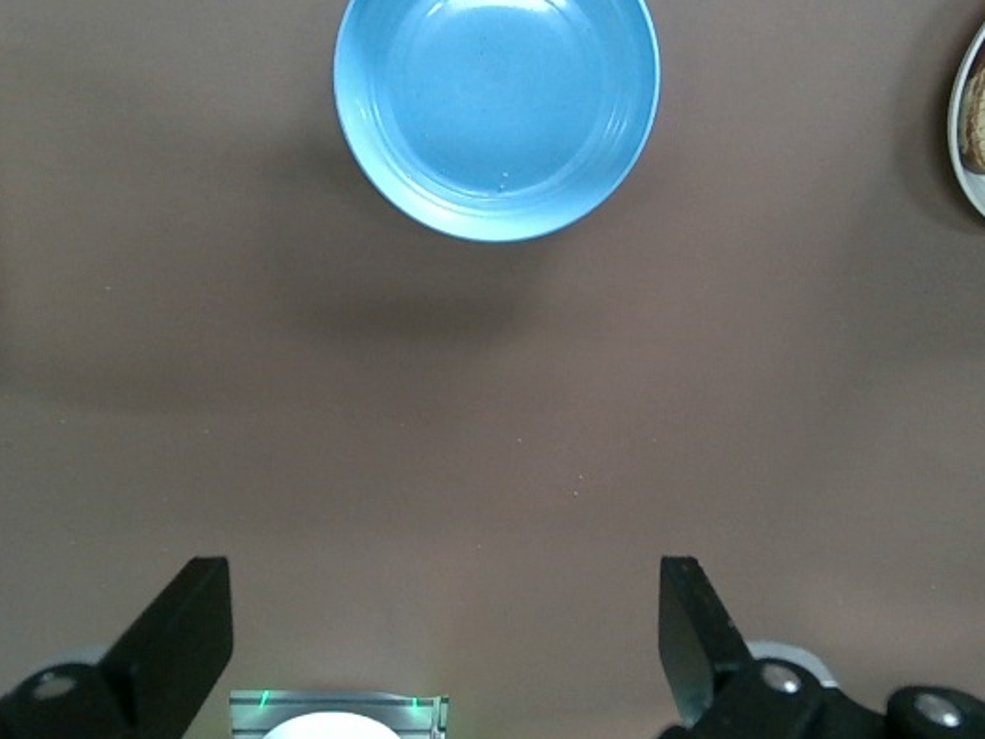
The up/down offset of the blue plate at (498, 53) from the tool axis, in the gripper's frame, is 18.9 cm up.
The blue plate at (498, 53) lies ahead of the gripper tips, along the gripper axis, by 30.9 cm.
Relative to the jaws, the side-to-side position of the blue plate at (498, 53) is 1.2 cm right.
